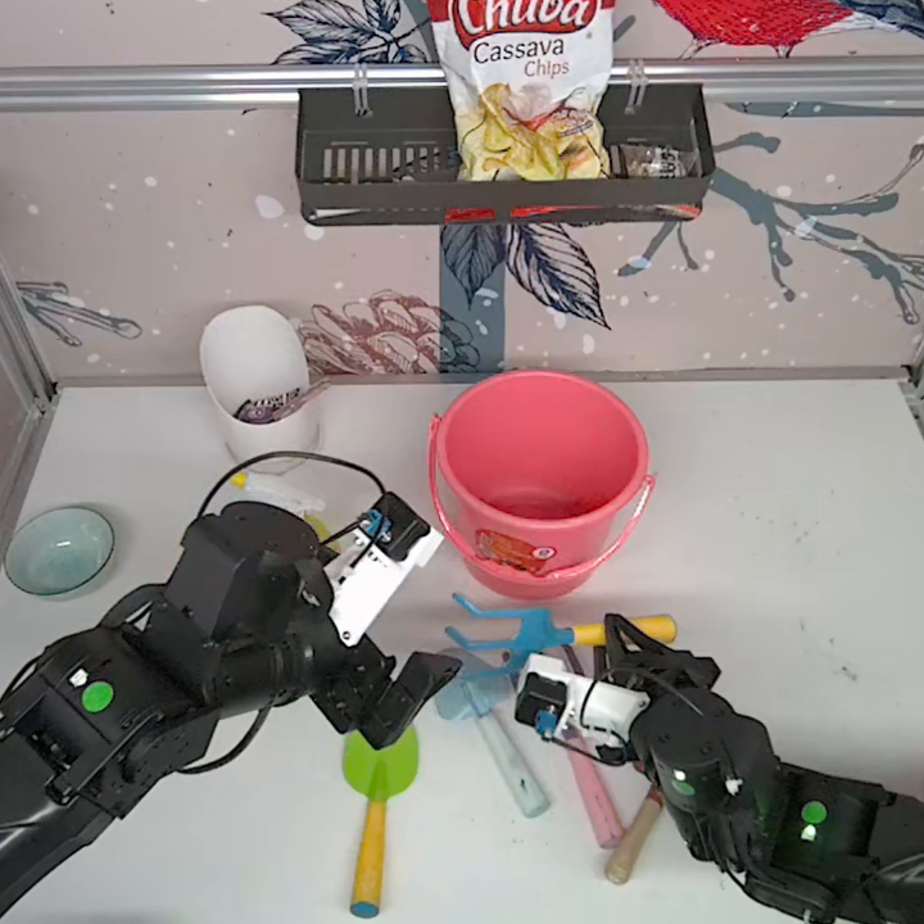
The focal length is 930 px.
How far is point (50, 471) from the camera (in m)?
1.154
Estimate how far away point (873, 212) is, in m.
1.129
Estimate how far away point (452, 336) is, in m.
1.245
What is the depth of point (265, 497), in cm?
90.1
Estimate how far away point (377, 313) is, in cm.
122.0
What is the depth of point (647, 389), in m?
1.263
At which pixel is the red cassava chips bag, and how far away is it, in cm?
(526, 48), 83.5 cm
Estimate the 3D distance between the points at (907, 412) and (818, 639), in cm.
39.6
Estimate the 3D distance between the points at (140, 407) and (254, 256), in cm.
25.4
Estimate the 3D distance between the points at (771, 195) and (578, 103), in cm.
35.6
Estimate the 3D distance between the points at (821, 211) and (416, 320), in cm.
51.6
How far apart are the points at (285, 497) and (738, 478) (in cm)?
56.9
